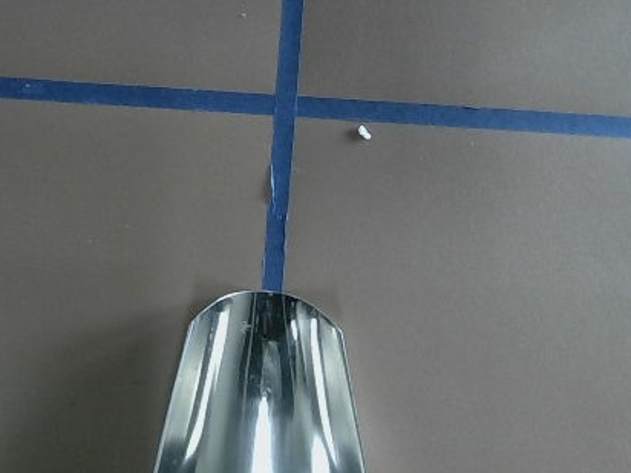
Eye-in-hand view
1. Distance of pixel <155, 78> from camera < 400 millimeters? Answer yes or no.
Yes.
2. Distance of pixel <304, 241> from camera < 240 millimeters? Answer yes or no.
No.
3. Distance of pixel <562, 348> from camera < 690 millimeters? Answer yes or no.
Yes.
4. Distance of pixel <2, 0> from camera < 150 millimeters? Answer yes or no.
No.
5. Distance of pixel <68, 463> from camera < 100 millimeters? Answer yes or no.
No.
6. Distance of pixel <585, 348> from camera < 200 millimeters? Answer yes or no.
No.
